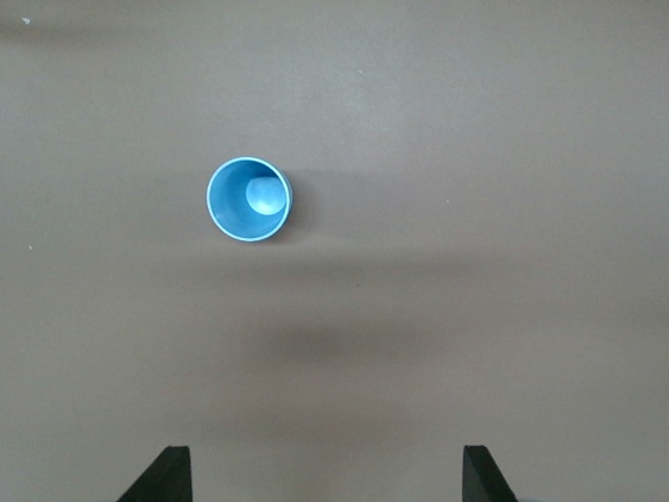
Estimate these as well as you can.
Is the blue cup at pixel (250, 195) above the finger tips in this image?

yes

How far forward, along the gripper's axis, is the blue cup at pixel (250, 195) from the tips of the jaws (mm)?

383 mm

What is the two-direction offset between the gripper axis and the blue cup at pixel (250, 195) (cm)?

left 11.5 cm and up 12.8 cm

